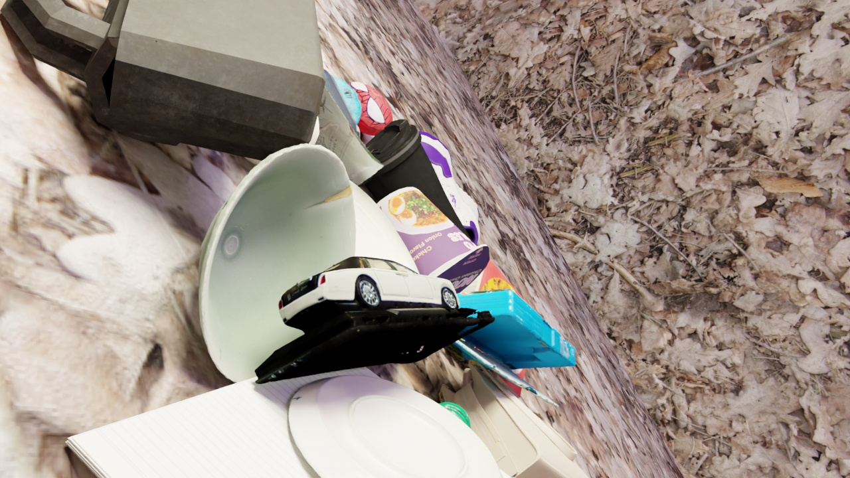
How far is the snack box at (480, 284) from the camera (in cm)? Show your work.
Edge pixels: (468, 286), (520, 396)
Real span: about 16.8 cm
Apparent span = sqrt((520 - 468)^2 + (396 - 286)^2) = 122 px
Focal length: about 610 px
Depth = focal length * real span / apparent span = 610 * 16.8 / 122 = 84.0 cm
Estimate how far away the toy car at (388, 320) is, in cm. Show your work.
Edge pixels: (269, 356), (488, 325)
Real span: about 16.5 cm
Apparent span = sqrt((488 - 269)^2 + (356 - 325)^2) = 221 px
Depth = focal length * real span / apparent span = 610 * 16.5 / 221 = 45.5 cm
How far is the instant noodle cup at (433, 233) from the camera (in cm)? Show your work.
Edge pixels: (381, 199), (477, 278)
Real span: about 14.8 cm
Apparent span = sqrt((477 - 381)^2 + (278 - 199)^2) = 124 px
Depth = focal length * real span / apparent span = 610 * 14.8 / 124 = 72.8 cm
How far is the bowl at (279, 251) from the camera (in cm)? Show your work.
Edge pixels: (338, 158), (209, 354)
Real span: about 16.7 cm
Apparent span = sqrt((338 - 209)^2 + (354 - 158)^2) = 235 px
Depth = focal length * real span / apparent span = 610 * 16.7 / 235 = 43.3 cm
